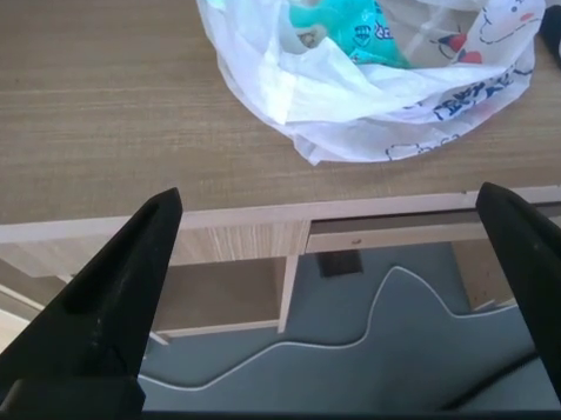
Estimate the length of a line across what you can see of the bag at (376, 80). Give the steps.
True size: about 27.4 cm
Endpoints: (225, 80), (529, 80)
Apparent size = 529 - 225 = 304 px
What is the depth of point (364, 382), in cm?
88.5
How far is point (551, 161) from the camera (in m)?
0.331
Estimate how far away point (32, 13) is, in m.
0.373
